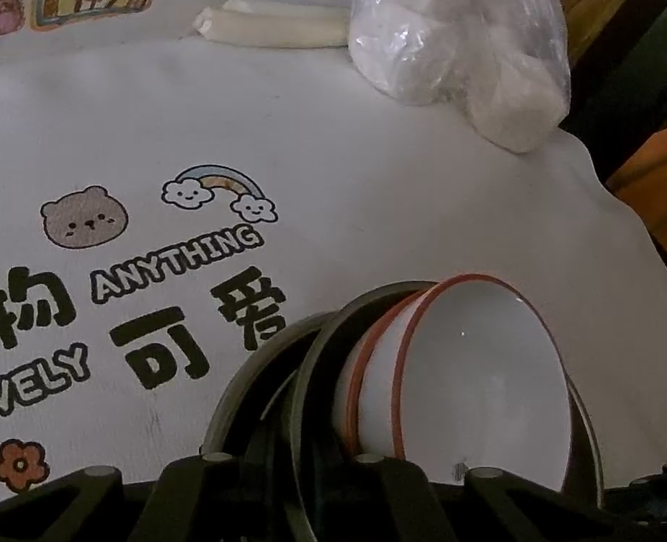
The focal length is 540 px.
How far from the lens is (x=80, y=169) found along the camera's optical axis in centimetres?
23.2

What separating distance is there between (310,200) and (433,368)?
0.485ft

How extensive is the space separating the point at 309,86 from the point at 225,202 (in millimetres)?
142

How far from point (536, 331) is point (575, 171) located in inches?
14.71

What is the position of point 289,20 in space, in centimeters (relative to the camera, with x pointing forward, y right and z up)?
(37.1, -3.0, 18.7)

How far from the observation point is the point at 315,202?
0.291 m

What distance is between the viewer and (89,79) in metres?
0.272

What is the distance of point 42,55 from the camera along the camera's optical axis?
264 millimetres

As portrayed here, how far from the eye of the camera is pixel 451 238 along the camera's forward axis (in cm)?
32.9

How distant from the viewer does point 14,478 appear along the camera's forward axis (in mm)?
144

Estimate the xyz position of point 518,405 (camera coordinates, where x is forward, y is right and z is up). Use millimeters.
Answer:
(176, 65, -46)

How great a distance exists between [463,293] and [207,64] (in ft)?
0.813

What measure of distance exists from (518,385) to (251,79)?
10.08 inches

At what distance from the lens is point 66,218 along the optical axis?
0.214 m

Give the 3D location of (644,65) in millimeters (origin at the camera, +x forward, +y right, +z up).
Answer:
(635, 444, 296)

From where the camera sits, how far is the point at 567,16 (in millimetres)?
490

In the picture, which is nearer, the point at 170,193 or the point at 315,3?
the point at 170,193

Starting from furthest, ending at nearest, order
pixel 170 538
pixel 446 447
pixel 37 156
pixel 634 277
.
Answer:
pixel 634 277 → pixel 37 156 → pixel 446 447 → pixel 170 538

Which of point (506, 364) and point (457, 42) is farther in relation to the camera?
point (457, 42)

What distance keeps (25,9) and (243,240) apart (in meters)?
0.184

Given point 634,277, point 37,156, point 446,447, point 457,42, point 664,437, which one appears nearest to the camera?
point 446,447

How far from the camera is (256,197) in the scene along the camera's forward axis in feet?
0.897

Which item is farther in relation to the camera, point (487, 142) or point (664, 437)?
point (487, 142)
